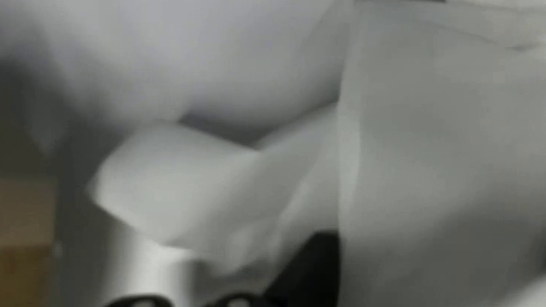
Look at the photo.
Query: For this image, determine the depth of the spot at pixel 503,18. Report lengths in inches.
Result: 6.0 inches
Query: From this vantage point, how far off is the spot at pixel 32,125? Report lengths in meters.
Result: 0.161 meters
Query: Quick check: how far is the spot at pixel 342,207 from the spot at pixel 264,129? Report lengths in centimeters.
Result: 3.5 centimeters
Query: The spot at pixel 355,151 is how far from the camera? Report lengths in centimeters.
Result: 15.0 centimeters
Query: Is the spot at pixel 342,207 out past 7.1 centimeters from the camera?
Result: Yes
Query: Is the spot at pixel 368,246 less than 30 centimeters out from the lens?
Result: Yes
